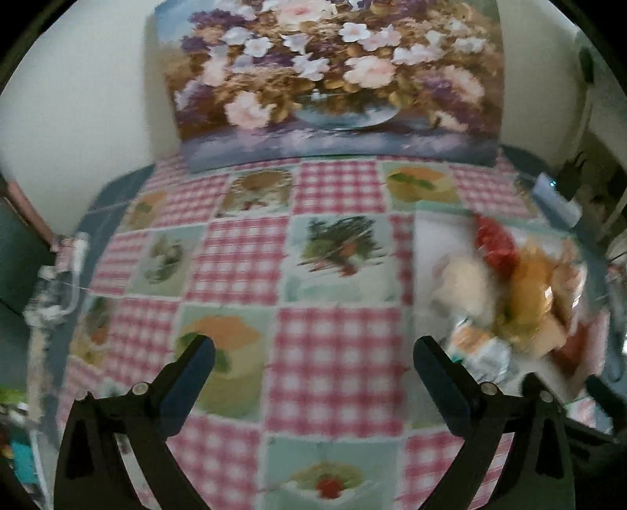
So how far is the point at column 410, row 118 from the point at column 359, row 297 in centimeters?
30
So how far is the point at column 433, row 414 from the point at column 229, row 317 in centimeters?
22
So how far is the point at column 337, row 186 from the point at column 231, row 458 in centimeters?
35
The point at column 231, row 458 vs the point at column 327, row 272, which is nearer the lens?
point at column 231, row 458
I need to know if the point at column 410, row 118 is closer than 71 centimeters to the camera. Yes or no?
Yes.
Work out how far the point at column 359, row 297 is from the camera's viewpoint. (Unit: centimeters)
23
